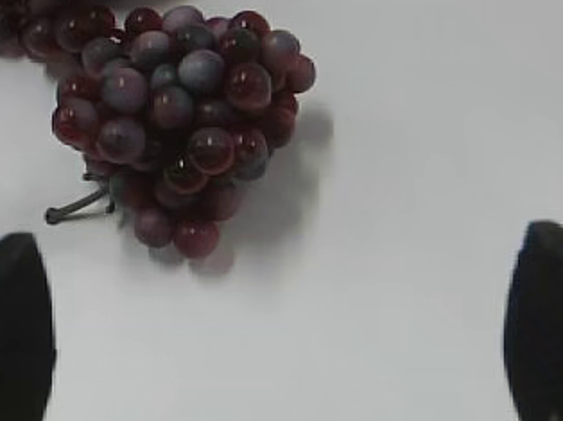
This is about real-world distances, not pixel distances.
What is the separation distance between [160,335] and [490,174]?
153 mm

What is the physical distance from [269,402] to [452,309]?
0.079 metres

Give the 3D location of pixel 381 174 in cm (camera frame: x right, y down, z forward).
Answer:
(4.3, -1.6, 38.0)

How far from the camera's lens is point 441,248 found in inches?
14.20

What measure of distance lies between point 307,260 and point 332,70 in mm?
100

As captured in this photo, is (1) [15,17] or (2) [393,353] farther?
(1) [15,17]

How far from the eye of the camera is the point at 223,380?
0.340 meters

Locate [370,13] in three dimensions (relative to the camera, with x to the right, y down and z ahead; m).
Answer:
(0.044, -0.098, 0.430)

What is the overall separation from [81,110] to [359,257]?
12.5 centimetres

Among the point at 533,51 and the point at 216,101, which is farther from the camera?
the point at 533,51

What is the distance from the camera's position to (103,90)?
33.2cm

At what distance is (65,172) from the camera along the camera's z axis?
38.9cm

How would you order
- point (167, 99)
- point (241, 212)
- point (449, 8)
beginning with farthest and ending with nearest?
point (449, 8) → point (241, 212) → point (167, 99)

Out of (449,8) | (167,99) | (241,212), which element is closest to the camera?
(167,99)

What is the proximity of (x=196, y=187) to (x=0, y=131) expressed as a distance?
0.401ft

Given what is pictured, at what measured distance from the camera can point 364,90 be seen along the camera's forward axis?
1.324 ft

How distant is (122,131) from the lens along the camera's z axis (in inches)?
12.76

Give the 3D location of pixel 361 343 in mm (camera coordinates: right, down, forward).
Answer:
(31, 50, 343)

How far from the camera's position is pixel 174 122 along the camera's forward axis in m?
0.326

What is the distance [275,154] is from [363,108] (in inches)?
1.85

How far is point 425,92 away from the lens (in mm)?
401

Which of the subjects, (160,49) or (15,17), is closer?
(160,49)

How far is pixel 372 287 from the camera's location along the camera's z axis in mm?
354
